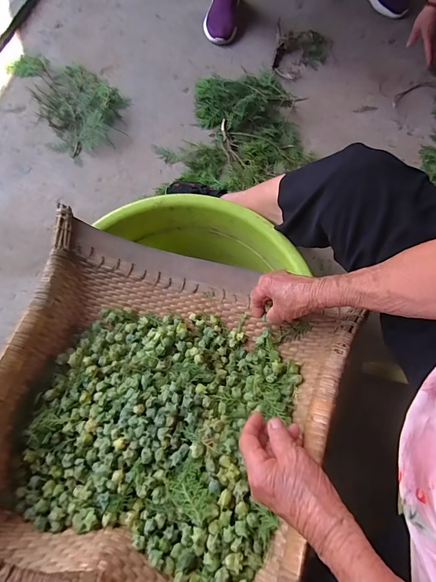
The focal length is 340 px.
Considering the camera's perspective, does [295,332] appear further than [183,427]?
Yes

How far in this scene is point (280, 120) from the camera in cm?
85.8

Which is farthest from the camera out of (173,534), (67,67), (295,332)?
(67,67)

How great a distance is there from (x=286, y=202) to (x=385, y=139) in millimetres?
549

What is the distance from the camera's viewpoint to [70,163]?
2.817 feet

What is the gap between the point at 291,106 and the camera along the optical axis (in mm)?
867

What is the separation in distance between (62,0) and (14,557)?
137.6cm

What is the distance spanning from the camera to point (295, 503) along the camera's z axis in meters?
0.329

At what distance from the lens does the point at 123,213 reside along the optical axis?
61.2 cm

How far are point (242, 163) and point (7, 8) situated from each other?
2.910 feet

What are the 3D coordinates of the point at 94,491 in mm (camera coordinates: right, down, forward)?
(-144, 233, 451)

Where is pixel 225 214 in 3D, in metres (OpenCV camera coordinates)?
(0.015, -0.142, 0.609)

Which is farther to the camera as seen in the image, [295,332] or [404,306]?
[295,332]

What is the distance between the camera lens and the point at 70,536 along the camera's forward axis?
0.434 meters

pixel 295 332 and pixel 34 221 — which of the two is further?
pixel 34 221

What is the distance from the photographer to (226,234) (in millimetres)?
660

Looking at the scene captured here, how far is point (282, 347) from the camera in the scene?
53.4 cm

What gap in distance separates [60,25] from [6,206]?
2.085ft

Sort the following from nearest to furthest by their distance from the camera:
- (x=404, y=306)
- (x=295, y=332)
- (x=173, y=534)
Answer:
(x=404, y=306) < (x=173, y=534) < (x=295, y=332)

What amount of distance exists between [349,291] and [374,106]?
767mm

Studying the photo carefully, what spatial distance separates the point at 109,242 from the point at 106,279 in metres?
0.064

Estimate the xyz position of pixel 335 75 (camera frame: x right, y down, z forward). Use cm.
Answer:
(35.0, -64.3, 93.4)

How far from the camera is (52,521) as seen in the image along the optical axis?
1.457 feet
